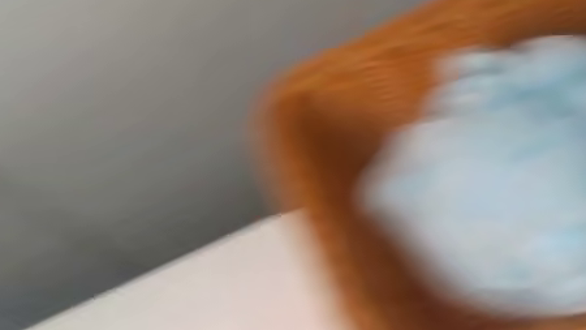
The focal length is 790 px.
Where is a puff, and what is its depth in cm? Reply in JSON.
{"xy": [511, 174], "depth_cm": 39.6}
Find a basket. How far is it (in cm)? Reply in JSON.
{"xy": [343, 278], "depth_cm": 41.9}
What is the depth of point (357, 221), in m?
0.45
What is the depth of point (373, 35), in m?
0.44
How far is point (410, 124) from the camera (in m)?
0.47
